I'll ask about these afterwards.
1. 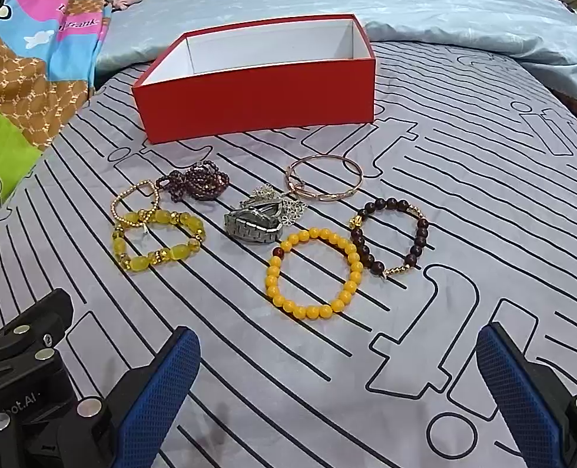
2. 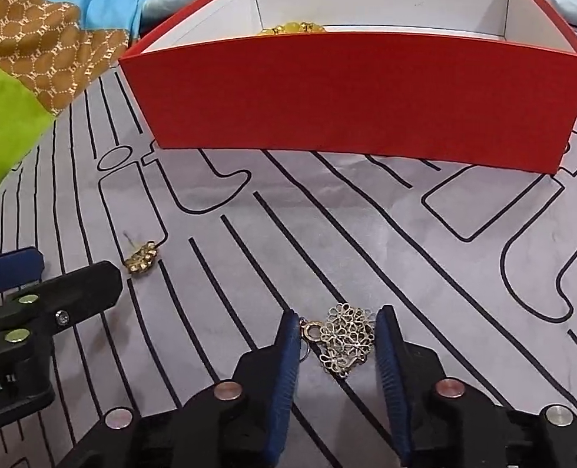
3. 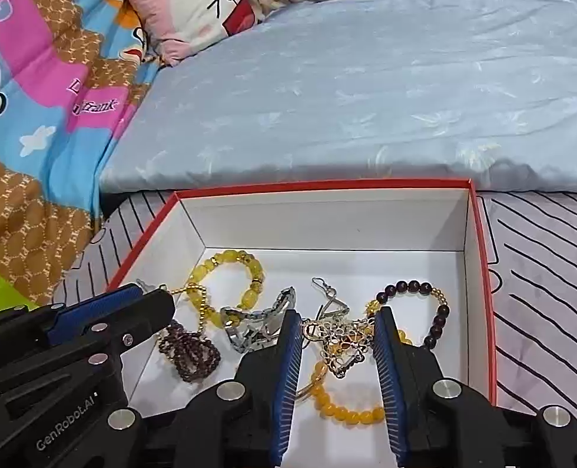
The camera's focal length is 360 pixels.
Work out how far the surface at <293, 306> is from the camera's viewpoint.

About 25.4 cm.

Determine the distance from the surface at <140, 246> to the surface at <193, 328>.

About 7.3 cm.

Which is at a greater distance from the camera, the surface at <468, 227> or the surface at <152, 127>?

The surface at <152, 127>.

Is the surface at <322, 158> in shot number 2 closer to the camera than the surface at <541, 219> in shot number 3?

Yep.

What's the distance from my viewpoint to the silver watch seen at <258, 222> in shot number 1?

About 24.4 cm.

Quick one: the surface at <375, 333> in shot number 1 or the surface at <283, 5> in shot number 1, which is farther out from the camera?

The surface at <283, 5> in shot number 1.

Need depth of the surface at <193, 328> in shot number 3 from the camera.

About 26.4 cm.

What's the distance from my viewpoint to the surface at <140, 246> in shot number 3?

About 25.6 cm.

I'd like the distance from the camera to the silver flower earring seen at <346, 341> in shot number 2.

About 12.3 cm.

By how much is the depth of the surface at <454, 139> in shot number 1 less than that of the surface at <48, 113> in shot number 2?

5.6 cm.

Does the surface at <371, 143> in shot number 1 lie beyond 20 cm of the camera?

Yep.

